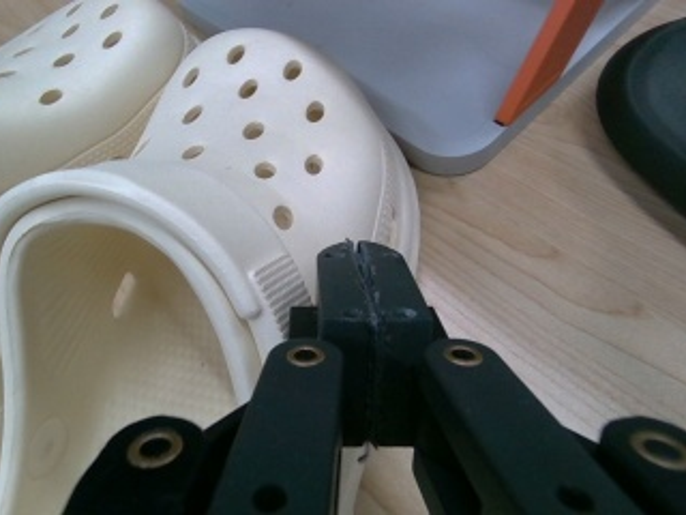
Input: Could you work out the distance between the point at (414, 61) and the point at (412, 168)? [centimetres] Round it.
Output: Estimated: 6 cm.
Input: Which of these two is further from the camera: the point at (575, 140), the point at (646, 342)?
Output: The farther one is the point at (575, 140).
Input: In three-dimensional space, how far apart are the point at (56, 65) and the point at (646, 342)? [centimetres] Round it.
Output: Estimated: 25 cm.
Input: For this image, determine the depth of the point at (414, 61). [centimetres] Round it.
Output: Around 23 cm.
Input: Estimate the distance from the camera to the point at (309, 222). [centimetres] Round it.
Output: It's roughly 13 cm from the lens.
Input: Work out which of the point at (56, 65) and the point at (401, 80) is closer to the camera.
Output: The point at (56, 65) is nearer the lens.
